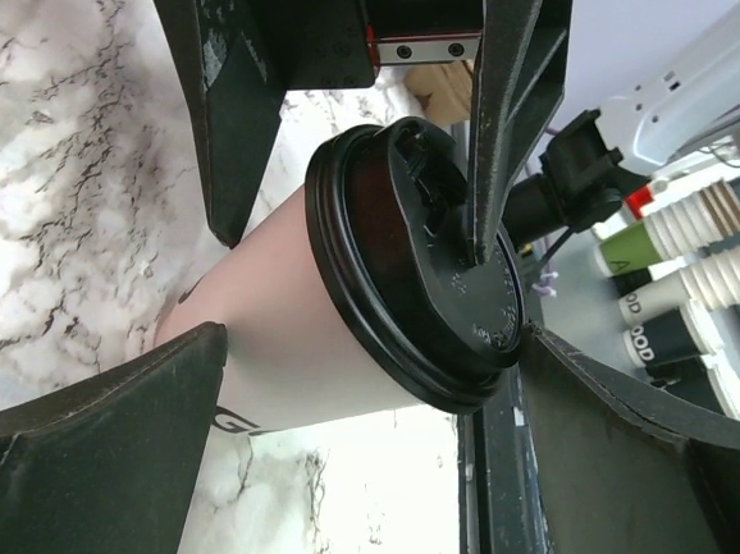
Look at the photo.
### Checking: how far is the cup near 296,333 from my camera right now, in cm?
Approx. 13.8 centimetres.

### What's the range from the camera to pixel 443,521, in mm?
Approx. 278 millimetres.

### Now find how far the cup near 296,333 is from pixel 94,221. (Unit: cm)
Approx. 10.7 centimetres.

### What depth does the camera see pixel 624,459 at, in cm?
Approx. 7.8 centimetres.

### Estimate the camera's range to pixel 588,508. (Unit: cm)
Approx. 9.4 centimetres.

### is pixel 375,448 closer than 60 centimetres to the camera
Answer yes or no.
Yes.

